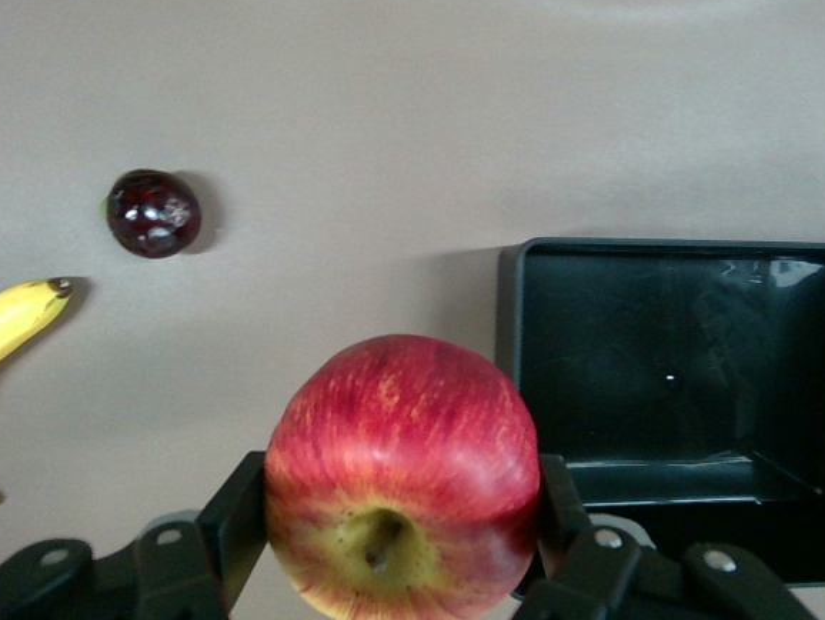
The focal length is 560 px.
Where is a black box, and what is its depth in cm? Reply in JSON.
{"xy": [690, 247], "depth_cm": 38.8}
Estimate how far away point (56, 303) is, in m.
0.393
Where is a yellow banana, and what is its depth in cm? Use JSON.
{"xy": [13, 335], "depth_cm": 38.6}
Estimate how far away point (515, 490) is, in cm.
12.2
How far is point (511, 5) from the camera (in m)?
0.420
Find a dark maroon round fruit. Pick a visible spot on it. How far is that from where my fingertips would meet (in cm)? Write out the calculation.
Where the fingertips would meet: pixel (403, 492), depth: about 16.4 cm
Dark maroon round fruit: pixel (153, 213), depth: about 36.8 cm
Forward = object depth - fingertip depth = 36.8 - 16.4 = 20.4 cm
Right of the fingertips: about -18.0 cm
Down from the fingertips: about -10.9 cm
Distance = sqrt(forward^2 + right^2 + down^2) = sqrt(20.4^2 + (-18.0)^2 + (-10.9)^2) = 29.3 cm
